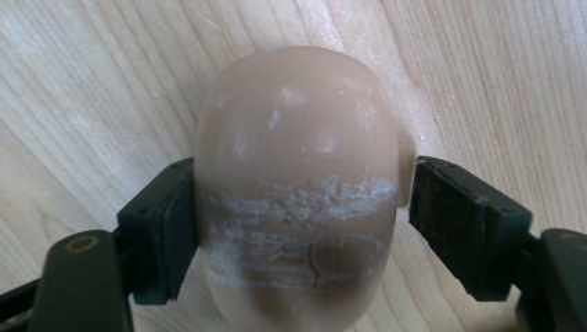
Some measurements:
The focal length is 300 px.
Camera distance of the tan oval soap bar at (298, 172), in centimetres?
About 6.7 cm.

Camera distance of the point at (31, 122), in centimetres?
About 9.1 cm.

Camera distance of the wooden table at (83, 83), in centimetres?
About 8.9 cm.

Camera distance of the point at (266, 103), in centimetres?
About 6.6 cm.

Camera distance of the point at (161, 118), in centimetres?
About 9.3 cm.

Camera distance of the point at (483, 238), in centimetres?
About 6.5 cm.

